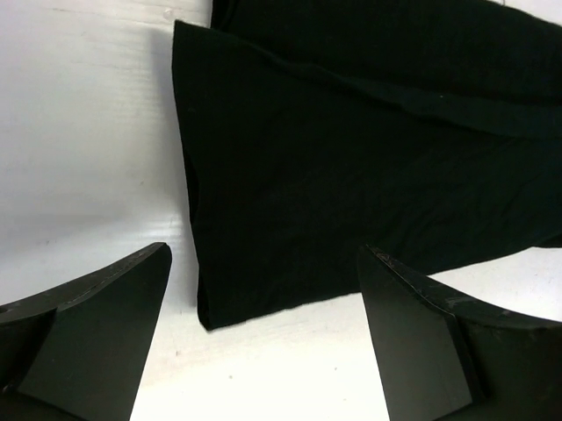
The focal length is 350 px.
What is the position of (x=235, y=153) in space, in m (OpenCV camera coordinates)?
(-0.020, -0.031, 0.176)

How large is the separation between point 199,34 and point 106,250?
111 mm

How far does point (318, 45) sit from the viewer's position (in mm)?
175

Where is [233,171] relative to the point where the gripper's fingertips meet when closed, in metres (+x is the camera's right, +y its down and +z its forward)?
(-0.016, -0.039, 0.029)

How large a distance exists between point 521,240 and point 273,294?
0.250m

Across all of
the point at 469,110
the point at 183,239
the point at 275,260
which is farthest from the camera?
the point at 469,110

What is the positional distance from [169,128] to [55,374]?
0.117 m

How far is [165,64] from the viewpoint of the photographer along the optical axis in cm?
15.3

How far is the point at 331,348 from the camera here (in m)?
0.271

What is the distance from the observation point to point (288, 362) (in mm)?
255

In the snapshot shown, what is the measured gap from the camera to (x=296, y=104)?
0.180 m

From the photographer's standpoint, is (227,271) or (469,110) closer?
(227,271)

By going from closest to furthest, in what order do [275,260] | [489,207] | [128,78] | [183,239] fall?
[128,78] < [183,239] < [275,260] < [489,207]

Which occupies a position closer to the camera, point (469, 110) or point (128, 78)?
point (128, 78)

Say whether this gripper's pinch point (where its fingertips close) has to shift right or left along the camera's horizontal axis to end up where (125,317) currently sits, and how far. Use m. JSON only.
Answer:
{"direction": "left", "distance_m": 0.042}

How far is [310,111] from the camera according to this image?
0.185 meters

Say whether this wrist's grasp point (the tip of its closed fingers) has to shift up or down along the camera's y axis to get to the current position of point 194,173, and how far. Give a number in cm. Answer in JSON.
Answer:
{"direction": "up", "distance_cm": 3.7}

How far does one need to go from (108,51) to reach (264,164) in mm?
87

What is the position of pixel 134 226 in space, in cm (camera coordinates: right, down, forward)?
(-7.0, 0.6, 17.2)

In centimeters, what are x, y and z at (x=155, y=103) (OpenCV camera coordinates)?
(-5.4, -5.0, 15.7)

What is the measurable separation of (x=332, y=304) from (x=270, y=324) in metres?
0.050

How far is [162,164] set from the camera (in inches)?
6.60

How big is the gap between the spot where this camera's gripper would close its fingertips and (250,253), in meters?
0.051

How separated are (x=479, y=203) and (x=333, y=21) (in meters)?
0.187

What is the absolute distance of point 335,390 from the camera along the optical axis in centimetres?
29.3

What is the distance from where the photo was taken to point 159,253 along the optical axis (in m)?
0.139
